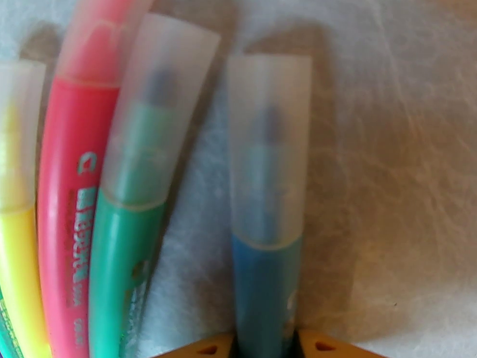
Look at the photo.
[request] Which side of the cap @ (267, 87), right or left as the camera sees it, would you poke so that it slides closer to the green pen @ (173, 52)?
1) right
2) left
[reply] 1
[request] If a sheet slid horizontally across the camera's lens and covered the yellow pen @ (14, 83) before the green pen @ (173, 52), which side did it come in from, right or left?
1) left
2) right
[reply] 1
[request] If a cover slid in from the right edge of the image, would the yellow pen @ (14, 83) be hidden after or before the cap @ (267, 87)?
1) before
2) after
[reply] 2
